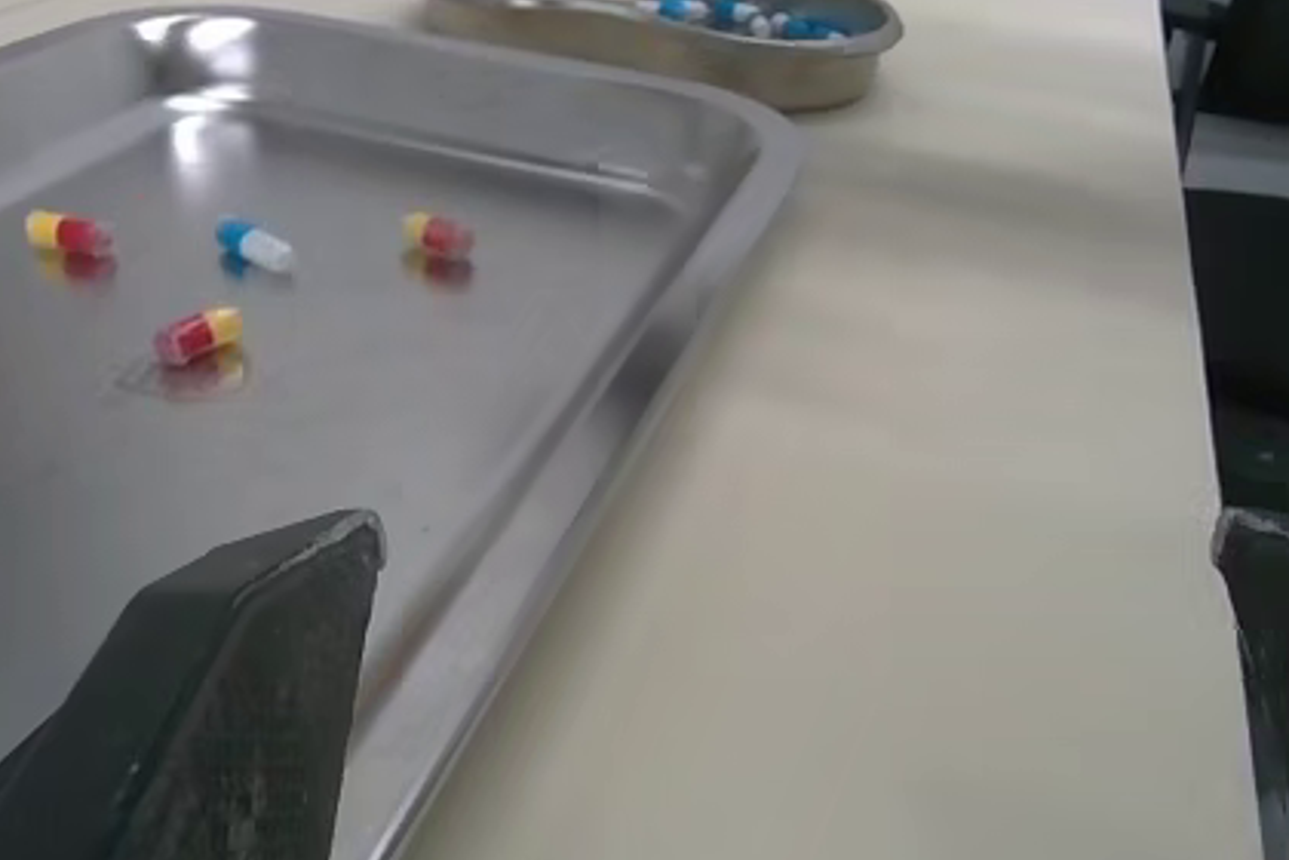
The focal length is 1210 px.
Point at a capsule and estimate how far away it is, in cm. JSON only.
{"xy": [216, 327], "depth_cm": 24.4}
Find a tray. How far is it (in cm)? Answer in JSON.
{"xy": [446, 419], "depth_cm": 23.5}
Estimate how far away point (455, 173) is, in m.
0.34
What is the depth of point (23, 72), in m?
0.31
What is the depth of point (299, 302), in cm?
26.9
